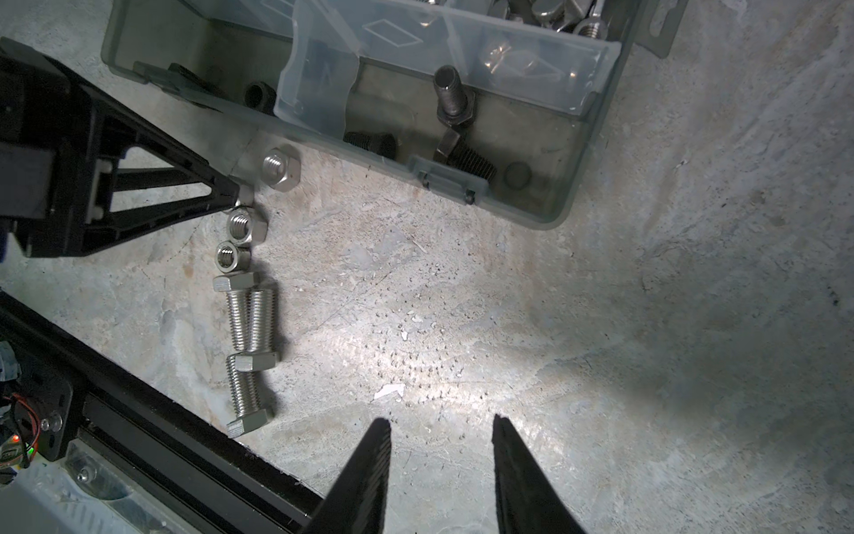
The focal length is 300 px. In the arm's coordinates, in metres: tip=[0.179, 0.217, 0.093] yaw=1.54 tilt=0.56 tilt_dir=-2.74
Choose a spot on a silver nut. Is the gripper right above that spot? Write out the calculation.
Silver nut: at (247, 225)
Spot straight below the gripper: (473, 359)
Error right in the picture ~ -0.162 m
Error up in the picture ~ 0.082 m
Picture right, in the arm's axes = (cos(yaw), sin(yaw)) = (cos(1.54), sin(1.54)) = (0.031, 1.000)
Picture up, in the arm's axes = (-sin(yaw), cos(yaw)) = (-1.000, 0.031)
Move = error right * picture right + error up * picture up = -0.162 * (0.031, 1.000) + 0.082 * (-1.000, 0.031) = (-0.087, -0.159) m
Target = tip + move = (0.179, 0.217) + (-0.087, -0.159) = (0.092, 0.058) m
Distance to move = sqrt((-0.087)**2 + (-0.159)**2) = 0.181 m
Lined up (within 0.02 m)? 0.181 >= 0.02, so no
